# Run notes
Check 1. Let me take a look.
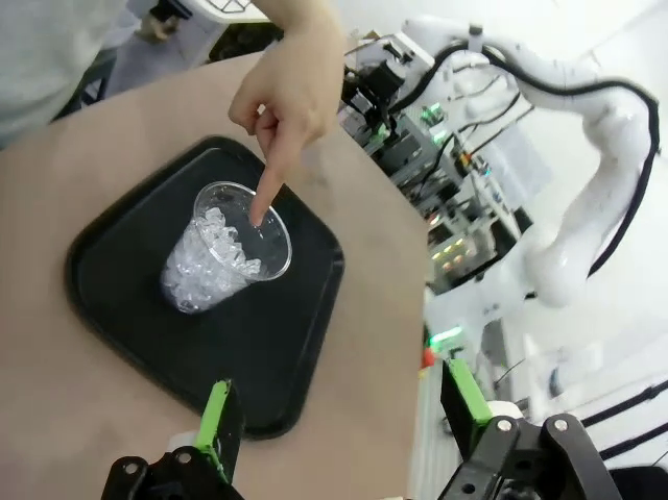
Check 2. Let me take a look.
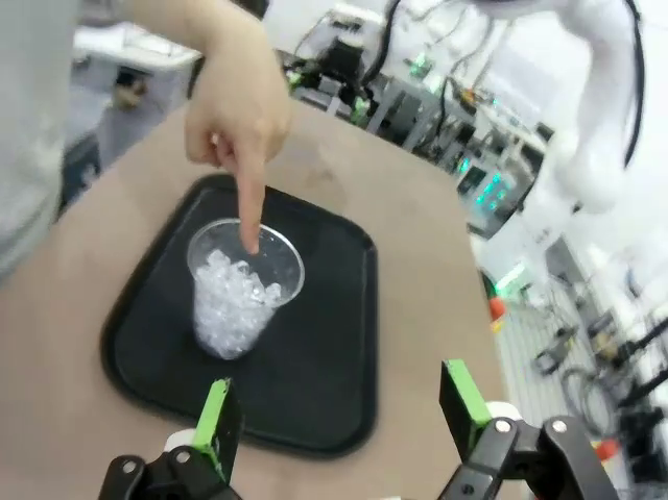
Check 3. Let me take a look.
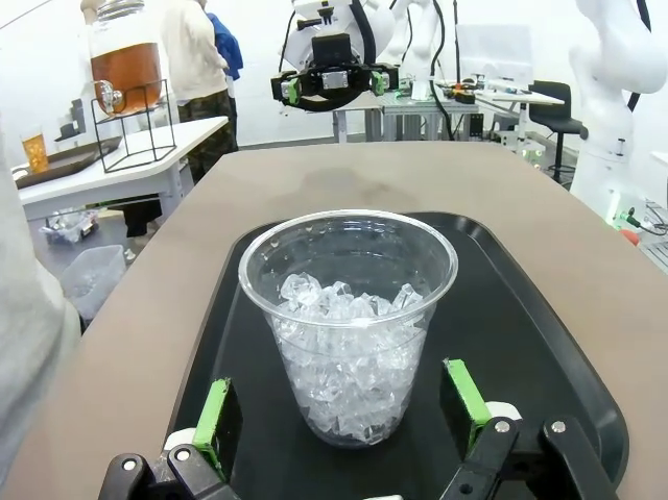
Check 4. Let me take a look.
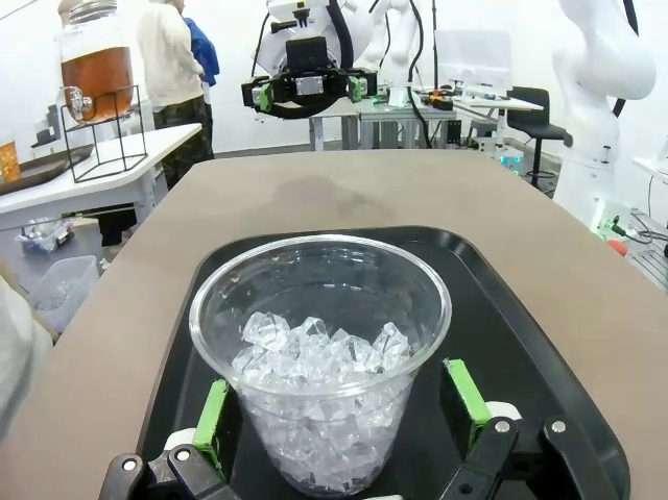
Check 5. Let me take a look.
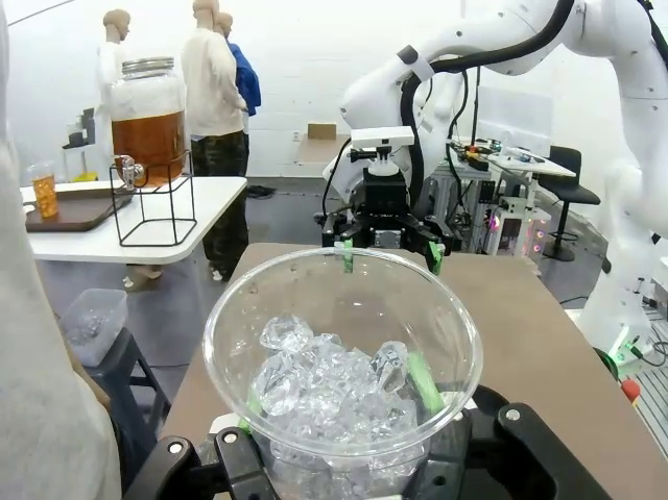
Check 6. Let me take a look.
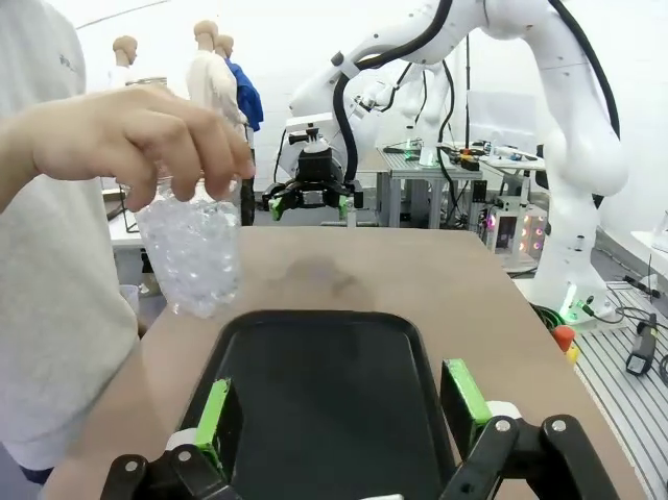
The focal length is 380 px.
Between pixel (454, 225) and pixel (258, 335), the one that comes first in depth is pixel (258, 335).
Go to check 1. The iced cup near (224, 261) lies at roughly 10.6 inches from the camera.
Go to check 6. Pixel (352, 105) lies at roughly 25.7 inches from the camera.
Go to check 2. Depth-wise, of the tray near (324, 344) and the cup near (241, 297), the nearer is the cup.
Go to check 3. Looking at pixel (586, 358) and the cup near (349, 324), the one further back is pixel (586, 358).
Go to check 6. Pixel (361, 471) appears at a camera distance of 12.3 inches.
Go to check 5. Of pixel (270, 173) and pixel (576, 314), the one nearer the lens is pixel (576, 314).
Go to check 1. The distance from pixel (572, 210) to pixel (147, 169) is 29.6 inches.
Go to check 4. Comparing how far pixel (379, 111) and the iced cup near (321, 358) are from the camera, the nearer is the iced cup near (321, 358).
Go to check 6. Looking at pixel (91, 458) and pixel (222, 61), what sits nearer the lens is pixel (91, 458).
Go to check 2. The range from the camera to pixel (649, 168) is 81.3 inches.
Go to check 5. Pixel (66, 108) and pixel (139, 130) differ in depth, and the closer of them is pixel (139, 130).
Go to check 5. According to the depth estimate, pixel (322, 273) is 6.4 inches from the camera.
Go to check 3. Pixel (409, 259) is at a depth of 7.2 inches.
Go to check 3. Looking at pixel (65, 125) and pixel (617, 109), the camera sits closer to pixel (617, 109).
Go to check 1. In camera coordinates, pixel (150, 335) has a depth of 11.7 inches.
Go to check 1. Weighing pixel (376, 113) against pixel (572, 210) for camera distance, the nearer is pixel (376, 113).
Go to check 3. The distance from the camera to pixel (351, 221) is 7.6 inches.
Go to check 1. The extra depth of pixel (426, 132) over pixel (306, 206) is 63.9 inches.
